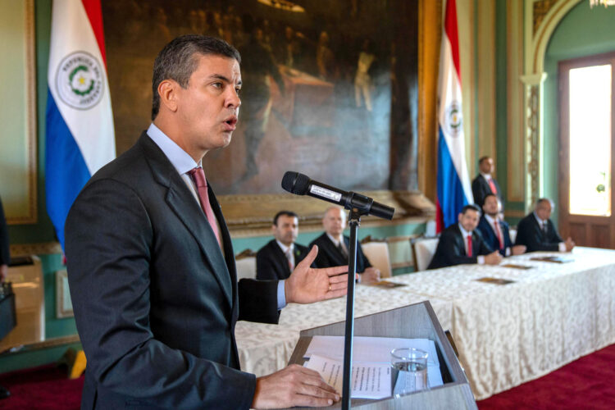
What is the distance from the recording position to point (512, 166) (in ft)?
24.7

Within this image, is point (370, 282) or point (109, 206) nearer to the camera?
point (109, 206)

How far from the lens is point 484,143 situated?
25.2 feet

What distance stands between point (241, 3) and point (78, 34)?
6.00ft

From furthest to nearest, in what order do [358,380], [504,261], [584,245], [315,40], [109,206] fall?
[584,245] → [315,40] → [504,261] → [358,380] → [109,206]

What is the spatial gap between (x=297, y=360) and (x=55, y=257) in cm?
350

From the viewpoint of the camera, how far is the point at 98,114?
12.9 feet

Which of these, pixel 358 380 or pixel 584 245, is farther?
pixel 584 245

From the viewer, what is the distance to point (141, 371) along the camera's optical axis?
0.90 m

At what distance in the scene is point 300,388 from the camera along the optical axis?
97 centimetres

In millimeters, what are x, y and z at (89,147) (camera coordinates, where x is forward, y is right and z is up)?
(3863, -1628, 432)

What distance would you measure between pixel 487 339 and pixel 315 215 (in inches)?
111

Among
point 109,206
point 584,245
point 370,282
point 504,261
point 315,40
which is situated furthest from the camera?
point 584,245

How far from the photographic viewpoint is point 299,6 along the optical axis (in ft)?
18.5

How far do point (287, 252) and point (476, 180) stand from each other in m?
3.70

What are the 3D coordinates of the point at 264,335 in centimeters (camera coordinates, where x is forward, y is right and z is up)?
(235, -20, -59)

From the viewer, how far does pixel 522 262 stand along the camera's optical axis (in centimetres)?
437

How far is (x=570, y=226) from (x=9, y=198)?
22.5ft

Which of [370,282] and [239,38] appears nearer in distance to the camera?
[370,282]

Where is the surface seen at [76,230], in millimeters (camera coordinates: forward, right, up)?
(930, -416, -45)

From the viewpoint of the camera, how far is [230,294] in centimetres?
113

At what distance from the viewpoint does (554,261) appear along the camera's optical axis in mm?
4375

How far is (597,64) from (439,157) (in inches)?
101
